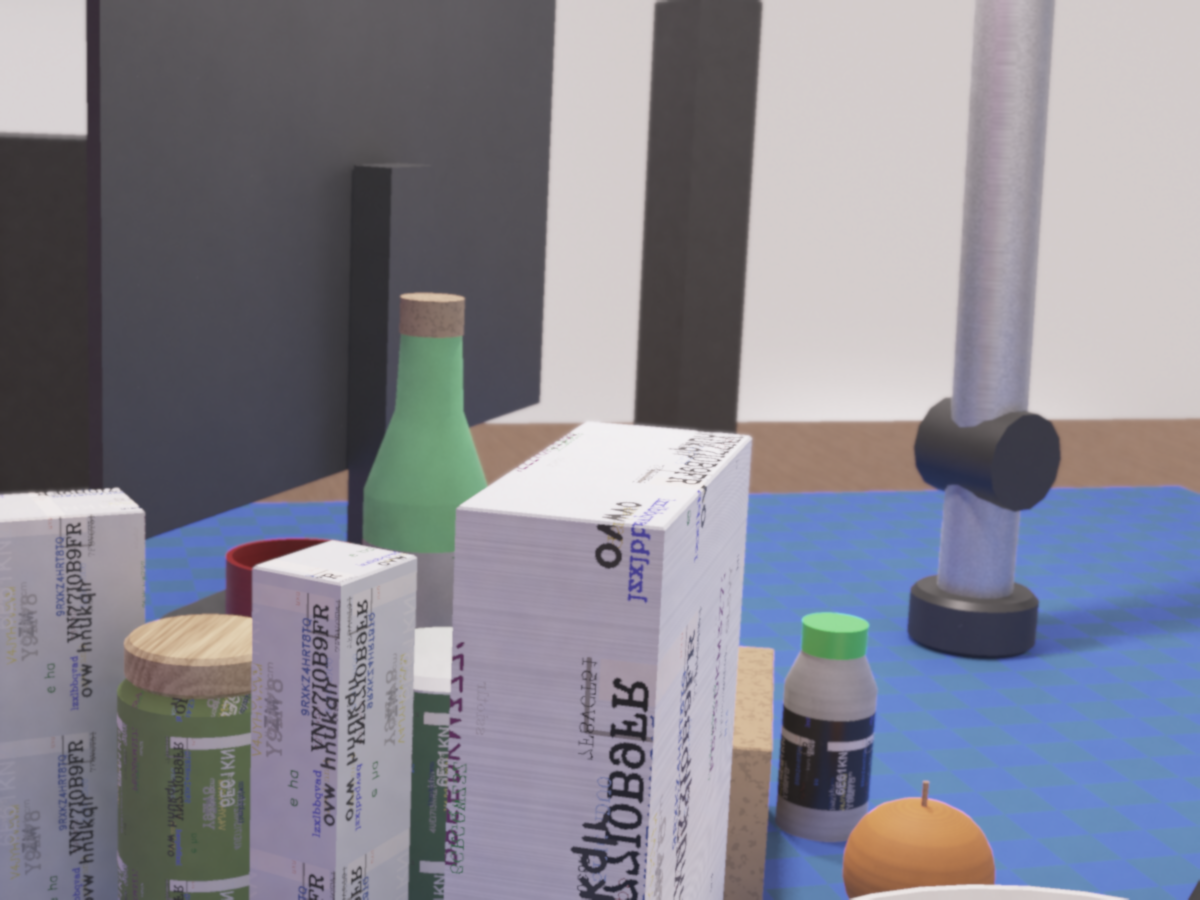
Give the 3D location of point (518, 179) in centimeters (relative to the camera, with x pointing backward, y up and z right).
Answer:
(-129.3, 19.0, -5.7)

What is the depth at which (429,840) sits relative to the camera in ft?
2.311

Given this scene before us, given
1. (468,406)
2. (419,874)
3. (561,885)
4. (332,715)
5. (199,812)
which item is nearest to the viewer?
(561,885)

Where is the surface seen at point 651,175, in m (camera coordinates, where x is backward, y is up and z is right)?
(-3.705, 0.552, 0.104)

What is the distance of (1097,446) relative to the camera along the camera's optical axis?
5.435 meters

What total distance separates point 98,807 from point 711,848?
0.250m

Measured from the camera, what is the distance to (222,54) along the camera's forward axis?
941 millimetres

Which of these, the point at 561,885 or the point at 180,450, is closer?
the point at 561,885

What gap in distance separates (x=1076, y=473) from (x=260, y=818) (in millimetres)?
4634

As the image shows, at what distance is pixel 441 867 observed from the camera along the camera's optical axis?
706mm

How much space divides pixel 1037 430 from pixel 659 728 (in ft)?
2.123

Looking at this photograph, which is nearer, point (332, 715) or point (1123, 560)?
point (332, 715)

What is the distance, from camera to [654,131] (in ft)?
12.085

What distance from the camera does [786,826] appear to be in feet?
2.773

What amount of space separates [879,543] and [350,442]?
0.475m

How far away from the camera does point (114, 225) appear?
2.869 ft

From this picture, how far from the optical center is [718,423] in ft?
11.776
